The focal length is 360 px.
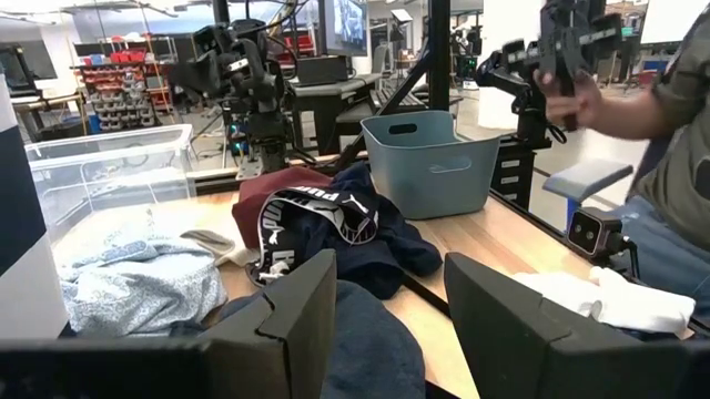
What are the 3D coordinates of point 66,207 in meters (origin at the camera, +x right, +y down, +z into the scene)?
(-0.454, 0.007, 0.552)

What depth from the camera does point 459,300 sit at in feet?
0.303

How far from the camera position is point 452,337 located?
367 mm

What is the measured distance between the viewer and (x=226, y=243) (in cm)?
51.0

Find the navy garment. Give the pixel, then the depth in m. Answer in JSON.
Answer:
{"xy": [366, 344], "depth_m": 0.332}

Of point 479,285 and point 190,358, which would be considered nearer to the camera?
point 190,358

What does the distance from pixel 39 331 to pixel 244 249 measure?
0.983ft

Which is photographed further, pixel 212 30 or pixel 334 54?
pixel 334 54

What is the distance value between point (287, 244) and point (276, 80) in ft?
1.185

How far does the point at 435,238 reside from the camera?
535 mm

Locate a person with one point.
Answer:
(690, 166)

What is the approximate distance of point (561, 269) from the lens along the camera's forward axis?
1.446 feet

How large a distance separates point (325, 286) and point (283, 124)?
2.159 feet

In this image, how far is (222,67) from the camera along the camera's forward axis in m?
0.546

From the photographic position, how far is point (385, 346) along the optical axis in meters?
0.331

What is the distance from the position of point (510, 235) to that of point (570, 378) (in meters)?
0.508

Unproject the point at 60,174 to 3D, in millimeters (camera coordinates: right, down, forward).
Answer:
(-445, -43, 530)

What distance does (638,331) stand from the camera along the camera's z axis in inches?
12.21
